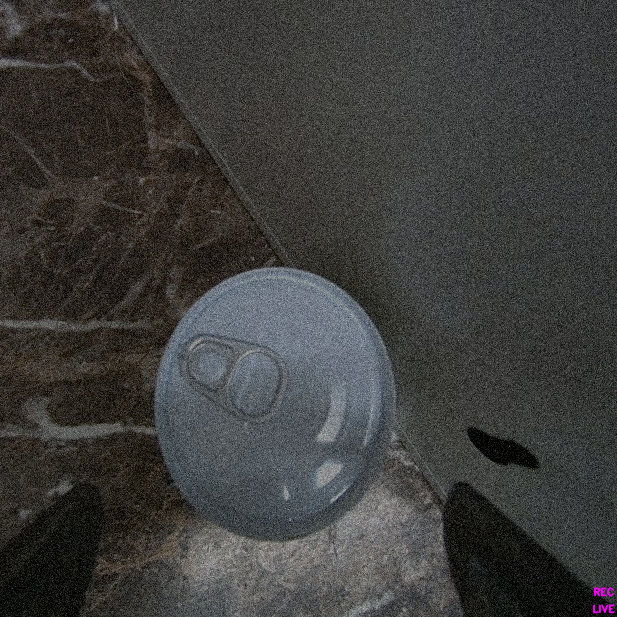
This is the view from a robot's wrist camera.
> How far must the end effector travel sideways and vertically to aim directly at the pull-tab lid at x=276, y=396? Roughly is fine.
Right 3mm, then up 19mm
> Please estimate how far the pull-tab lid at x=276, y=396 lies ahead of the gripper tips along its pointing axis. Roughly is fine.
21mm
